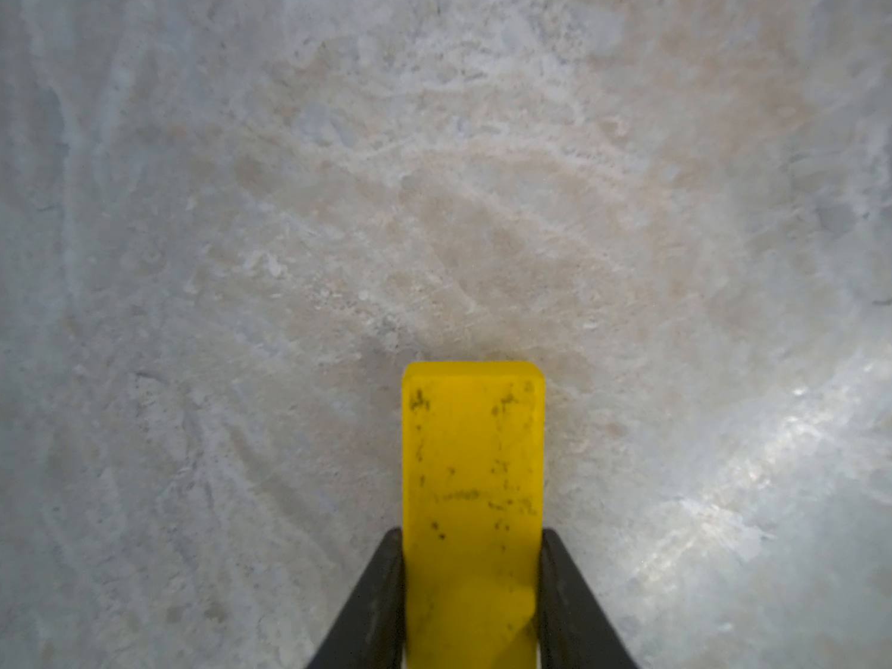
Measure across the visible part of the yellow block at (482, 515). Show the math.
True size ≈ 2.9 cm
Edges: (403, 515), (541, 515)
Apparent size = 541 - 403 = 138 px
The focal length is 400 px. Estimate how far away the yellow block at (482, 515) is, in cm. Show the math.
Distance from the camera = focal length × true size / apparent size = 400 × 2.9 / 138 = 8.4 cm
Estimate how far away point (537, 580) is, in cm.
8.4
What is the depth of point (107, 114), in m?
0.101
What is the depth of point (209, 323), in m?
0.104
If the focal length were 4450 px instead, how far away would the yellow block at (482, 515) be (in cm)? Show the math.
Distance from the camera = focal length × true size / apparent size = 4450 × 2.9 / 138 = 93.5 cm
